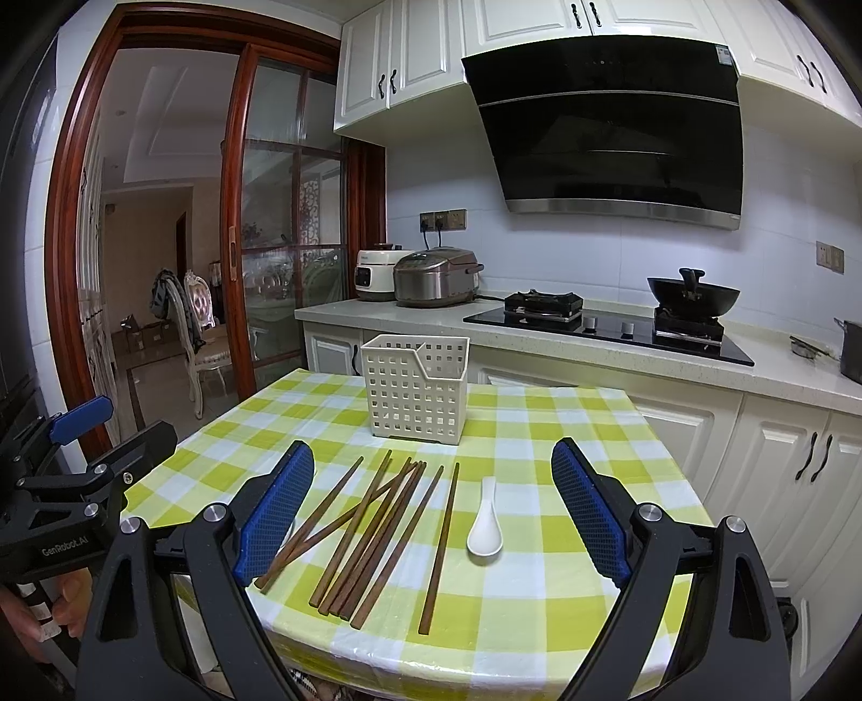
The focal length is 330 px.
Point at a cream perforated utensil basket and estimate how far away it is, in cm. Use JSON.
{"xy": [414, 376], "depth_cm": 46.7}
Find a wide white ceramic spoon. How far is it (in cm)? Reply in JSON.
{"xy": [486, 538], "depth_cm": 29.2}
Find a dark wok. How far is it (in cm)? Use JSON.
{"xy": [687, 297], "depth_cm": 65.3}
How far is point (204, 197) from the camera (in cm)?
352.0
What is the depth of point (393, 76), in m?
0.998
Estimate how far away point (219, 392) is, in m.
2.436
